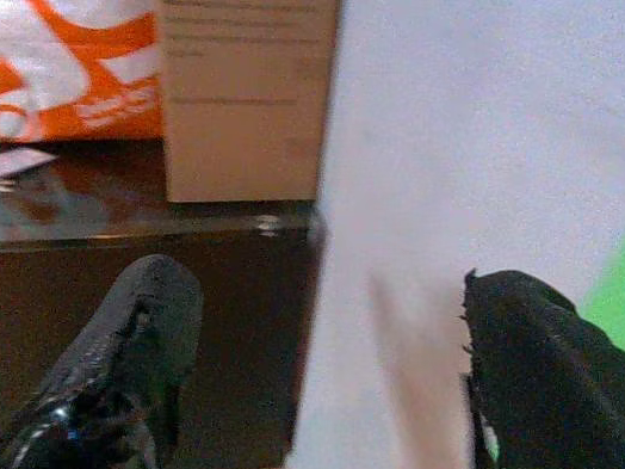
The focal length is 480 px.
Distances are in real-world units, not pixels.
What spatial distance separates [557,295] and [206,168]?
465 mm

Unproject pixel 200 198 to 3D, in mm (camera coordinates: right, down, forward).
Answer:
(-124, -40, 536)

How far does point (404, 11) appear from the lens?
34.6 centimetres

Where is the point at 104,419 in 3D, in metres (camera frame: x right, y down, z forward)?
(-0.026, 0.023, 0.060)

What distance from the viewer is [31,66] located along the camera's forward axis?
55.1 centimetres

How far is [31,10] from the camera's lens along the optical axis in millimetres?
520

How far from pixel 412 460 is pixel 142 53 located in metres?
0.52

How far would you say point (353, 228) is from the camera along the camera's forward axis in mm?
467

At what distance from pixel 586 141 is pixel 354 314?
1.013ft

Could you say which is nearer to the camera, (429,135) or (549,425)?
(549,425)

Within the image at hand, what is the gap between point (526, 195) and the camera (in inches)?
9.16

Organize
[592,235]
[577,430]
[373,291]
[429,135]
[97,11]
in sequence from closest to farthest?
[577,430]
[592,235]
[429,135]
[373,291]
[97,11]

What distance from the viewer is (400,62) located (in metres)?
0.35

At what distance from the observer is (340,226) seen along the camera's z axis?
50.0 cm

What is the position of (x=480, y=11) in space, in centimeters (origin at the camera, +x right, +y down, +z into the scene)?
(8.9, -11.9, 26.3)

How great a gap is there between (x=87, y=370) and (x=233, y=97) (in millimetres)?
443

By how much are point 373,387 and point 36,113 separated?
50.7cm

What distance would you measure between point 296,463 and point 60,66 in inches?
26.03

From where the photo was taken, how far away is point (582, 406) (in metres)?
0.07

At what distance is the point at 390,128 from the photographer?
375 mm

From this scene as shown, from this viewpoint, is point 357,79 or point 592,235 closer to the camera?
point 592,235

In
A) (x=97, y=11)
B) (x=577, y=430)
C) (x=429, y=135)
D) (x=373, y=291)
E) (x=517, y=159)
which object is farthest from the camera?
(x=97, y=11)
